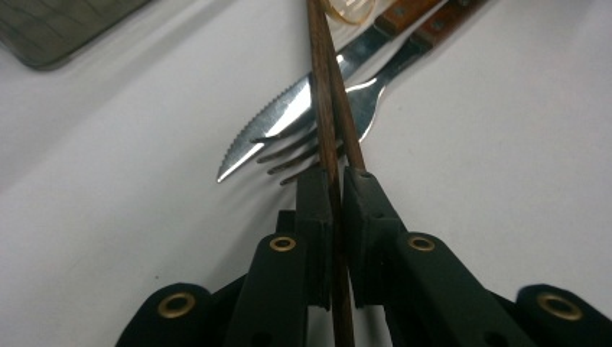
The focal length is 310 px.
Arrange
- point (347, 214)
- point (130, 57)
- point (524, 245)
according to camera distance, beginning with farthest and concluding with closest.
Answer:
1. point (130, 57)
2. point (524, 245)
3. point (347, 214)

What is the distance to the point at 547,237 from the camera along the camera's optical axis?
118 mm

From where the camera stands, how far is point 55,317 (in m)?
0.10

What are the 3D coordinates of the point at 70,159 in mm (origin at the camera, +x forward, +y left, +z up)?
(120, 91, 5)

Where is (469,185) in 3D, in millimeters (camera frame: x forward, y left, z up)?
(125, -66, -5)

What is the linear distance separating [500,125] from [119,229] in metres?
0.16

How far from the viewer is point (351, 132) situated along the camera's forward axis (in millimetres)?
118

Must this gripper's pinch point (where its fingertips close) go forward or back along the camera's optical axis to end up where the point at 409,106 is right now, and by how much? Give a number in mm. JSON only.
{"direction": "forward", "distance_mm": 26}

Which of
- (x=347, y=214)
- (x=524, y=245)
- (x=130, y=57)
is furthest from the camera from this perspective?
(x=130, y=57)

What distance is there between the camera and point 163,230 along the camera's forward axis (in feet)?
0.36

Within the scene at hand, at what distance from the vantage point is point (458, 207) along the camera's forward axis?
121 mm

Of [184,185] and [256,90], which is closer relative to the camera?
[184,185]

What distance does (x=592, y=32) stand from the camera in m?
0.17

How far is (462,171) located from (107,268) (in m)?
0.14

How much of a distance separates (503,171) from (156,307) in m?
0.13

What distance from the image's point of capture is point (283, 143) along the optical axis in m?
0.13

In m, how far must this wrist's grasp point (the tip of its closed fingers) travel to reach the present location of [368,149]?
0.03

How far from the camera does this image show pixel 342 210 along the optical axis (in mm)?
95

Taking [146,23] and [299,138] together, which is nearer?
[299,138]

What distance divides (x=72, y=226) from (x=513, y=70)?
0.658 ft

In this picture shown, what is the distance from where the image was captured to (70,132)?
0.409ft

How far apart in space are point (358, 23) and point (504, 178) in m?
0.10

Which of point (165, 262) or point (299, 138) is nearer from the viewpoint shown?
point (165, 262)

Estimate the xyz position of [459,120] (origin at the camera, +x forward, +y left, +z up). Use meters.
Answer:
(0.138, -0.068, 0.023)

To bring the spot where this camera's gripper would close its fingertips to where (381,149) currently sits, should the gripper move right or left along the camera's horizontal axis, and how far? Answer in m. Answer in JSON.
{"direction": "right", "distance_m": 0.022}

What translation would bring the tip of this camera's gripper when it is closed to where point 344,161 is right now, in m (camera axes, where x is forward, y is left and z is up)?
(0.001, -0.004, 0.012)

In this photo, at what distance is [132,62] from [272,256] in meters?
0.12
